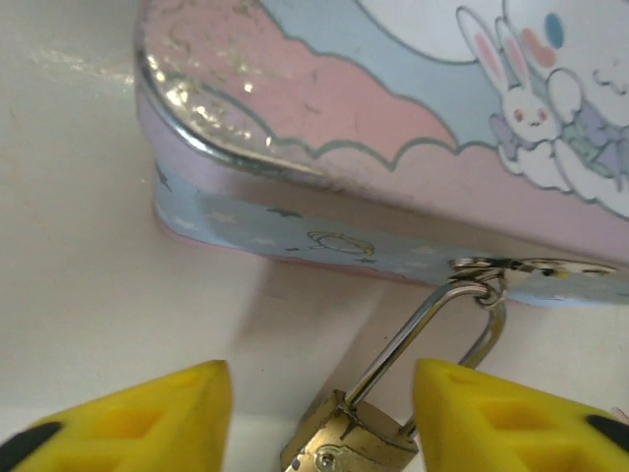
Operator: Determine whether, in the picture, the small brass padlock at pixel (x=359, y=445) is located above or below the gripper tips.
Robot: below
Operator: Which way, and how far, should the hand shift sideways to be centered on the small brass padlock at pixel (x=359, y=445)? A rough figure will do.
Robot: 1 centimetre right
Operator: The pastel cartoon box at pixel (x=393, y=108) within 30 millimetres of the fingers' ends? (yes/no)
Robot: no
